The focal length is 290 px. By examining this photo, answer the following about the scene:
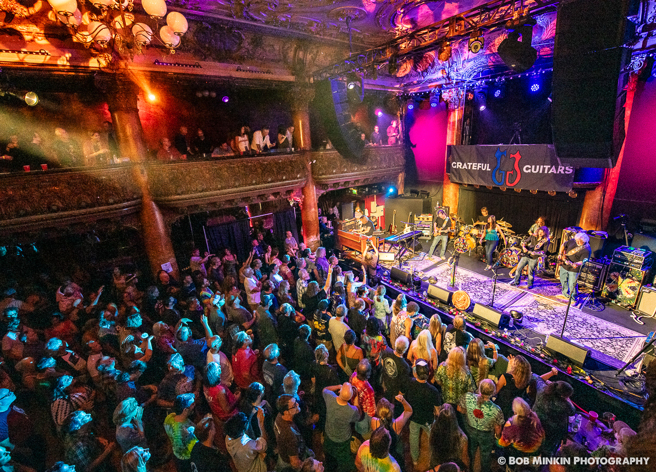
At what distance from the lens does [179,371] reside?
11.8 ft

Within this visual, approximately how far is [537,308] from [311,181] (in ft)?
24.4

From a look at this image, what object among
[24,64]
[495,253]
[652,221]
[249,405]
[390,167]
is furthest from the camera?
[390,167]

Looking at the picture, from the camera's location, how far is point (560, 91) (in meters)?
4.23

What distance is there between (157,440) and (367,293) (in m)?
3.79

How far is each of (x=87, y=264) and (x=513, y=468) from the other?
1048 cm

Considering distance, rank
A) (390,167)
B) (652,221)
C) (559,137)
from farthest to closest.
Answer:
(390,167), (652,221), (559,137)

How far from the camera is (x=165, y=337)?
177 inches

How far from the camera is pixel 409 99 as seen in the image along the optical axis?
1259 centimetres

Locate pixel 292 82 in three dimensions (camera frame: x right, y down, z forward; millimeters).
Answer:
(-1143, -4894, 9266)

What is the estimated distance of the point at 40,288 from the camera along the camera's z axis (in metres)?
7.14

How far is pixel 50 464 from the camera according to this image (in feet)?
12.4

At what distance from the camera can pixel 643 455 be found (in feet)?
7.43

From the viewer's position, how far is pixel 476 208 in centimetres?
1174

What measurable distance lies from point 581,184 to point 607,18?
20.2ft

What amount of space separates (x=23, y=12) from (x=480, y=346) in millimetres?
9725

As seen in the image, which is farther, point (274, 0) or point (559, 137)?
point (274, 0)

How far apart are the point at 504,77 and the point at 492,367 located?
9517 mm

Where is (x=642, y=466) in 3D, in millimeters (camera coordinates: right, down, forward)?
(2377, 1748, 2197)

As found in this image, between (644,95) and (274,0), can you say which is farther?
(644,95)

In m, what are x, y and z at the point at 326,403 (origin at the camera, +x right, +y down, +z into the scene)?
(-0.02, 1.87, 3.24)

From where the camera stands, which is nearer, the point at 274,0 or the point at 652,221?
the point at 274,0

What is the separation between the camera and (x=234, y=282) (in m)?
6.70
